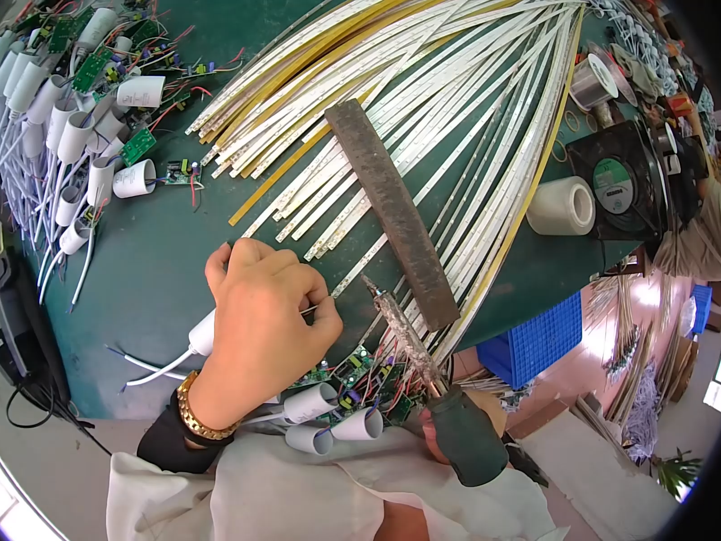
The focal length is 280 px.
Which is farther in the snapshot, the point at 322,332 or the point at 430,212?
the point at 430,212

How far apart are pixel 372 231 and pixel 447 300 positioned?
0.086 metres

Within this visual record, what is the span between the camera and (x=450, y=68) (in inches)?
8.80

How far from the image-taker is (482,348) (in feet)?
3.359

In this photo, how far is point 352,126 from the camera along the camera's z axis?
20.4cm

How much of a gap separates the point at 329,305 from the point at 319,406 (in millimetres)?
87

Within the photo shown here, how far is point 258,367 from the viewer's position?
0.516 ft

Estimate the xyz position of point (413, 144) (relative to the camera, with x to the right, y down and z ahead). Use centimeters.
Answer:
(5.0, -11.2, 22.9)

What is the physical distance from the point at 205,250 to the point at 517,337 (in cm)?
91.8

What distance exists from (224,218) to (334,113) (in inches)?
5.14

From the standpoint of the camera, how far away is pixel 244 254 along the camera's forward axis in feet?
0.625

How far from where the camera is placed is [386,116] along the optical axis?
8.75 inches

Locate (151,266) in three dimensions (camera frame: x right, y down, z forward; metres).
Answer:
(-0.202, -0.002, 0.214)

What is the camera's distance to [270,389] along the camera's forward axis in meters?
0.166

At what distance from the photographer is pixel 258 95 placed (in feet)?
0.643

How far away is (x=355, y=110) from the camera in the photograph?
0.202m

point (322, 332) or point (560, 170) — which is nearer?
point (322, 332)

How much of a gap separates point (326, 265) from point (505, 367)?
0.912 m

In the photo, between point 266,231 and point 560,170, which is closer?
point 266,231

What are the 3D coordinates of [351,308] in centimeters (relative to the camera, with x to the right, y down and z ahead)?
(-0.8, 3.3, 24.0)

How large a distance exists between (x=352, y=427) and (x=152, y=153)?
0.323 m
